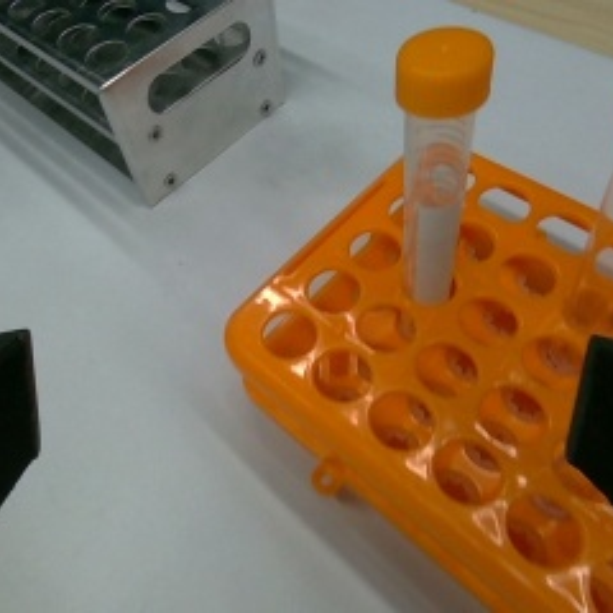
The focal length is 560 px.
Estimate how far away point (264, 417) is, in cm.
22.1
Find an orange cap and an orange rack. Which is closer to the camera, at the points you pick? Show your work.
Orange cap: at (445, 57), depth ≈ 12.0 cm
Orange rack: at (420, 392), depth ≈ 16.6 cm
Compare the depths: 12.0 < 16.6
Closer to the camera: orange cap
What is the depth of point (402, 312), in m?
0.182
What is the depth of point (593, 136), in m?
0.270
